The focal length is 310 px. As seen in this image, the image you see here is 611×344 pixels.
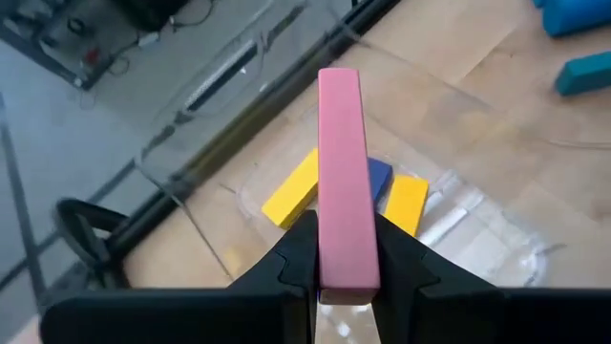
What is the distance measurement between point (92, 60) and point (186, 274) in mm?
2466

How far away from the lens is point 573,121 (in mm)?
227

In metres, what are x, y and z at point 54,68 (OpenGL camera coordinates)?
(-1.681, 0.707, -2.030)

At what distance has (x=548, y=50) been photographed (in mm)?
254

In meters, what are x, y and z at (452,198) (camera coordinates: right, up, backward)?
(0.109, -0.018, -0.232)

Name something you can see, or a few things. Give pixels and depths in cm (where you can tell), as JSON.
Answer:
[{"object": "long pink bar", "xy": [345, 177], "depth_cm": 8.1}, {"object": "clear bin", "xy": [458, 238]}]

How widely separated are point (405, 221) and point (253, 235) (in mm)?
131

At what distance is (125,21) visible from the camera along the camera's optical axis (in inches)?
85.84

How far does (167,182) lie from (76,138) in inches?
79.65

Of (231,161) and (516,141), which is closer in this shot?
(516,141)

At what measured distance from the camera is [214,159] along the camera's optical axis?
0.31m

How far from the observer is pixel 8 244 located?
5.575 feet

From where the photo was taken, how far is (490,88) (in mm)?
257

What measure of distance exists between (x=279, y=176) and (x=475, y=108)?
17.8 cm

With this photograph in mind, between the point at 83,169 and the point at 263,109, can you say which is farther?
the point at 83,169

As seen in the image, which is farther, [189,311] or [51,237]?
[51,237]

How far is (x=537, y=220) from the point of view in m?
0.21

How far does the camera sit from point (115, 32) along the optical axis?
7.117 ft
